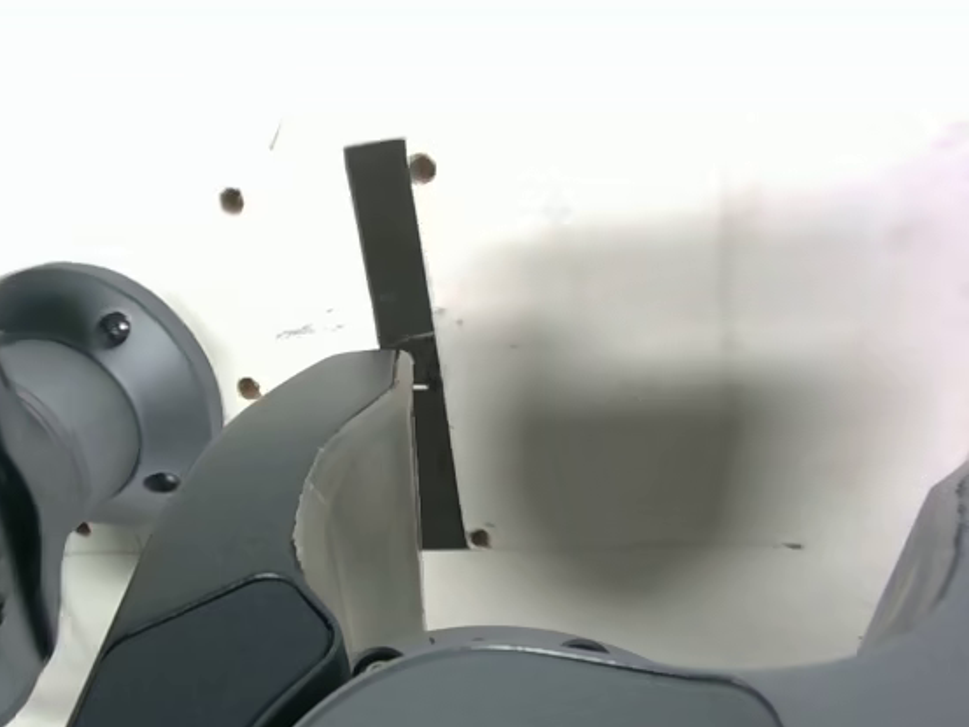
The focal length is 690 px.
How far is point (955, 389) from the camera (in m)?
0.21
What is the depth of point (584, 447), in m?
0.24
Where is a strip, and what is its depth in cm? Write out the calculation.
Pixel: (407, 335)
Endpoints: (373, 143), (437, 548)
Size in pixels = sqrt((437 - 373)^2 + (548 - 143)^2) = 410 px
Actual size ≈ 14.8 cm
Distance = focal length * actual size / size in pixels = 690 * 14.8 / 410 = 24.9 cm
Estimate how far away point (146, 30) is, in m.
0.21
